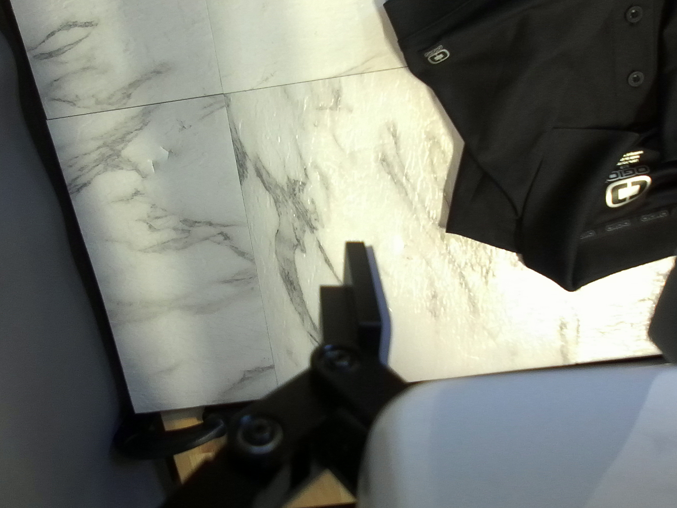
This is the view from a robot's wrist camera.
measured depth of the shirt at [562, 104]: 44.1 cm.
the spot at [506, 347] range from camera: 52.6 cm.
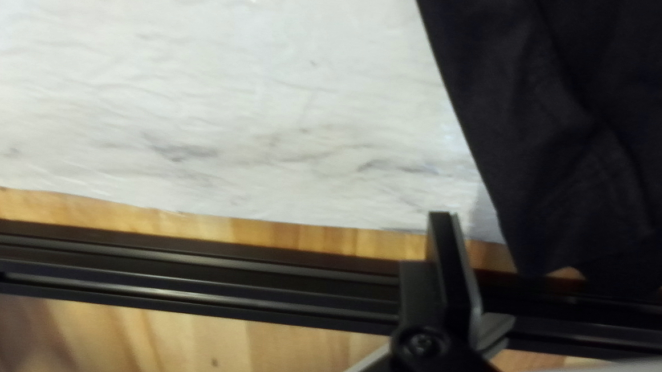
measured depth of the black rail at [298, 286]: 21.7 cm.
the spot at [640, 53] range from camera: 14.5 cm.
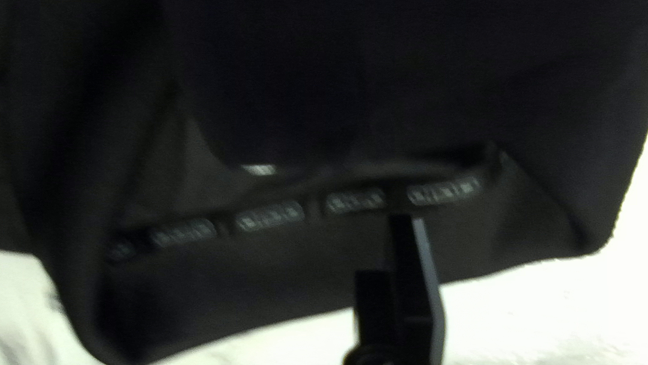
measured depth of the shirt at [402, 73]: 18.7 cm.
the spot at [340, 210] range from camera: 20.8 cm.
